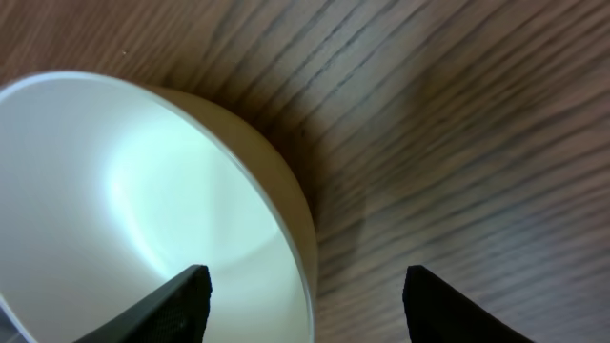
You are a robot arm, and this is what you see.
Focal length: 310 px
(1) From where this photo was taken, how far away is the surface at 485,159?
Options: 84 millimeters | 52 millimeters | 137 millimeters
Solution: 137 millimeters
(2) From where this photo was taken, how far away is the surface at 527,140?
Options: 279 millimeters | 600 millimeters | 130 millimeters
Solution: 130 millimeters
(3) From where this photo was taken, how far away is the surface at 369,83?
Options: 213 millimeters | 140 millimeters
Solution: 140 millimeters
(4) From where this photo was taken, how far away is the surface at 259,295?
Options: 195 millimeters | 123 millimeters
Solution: 195 millimeters
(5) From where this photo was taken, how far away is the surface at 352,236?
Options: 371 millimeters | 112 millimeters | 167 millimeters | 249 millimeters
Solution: 167 millimeters
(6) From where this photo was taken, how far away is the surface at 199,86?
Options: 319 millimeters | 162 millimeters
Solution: 162 millimeters
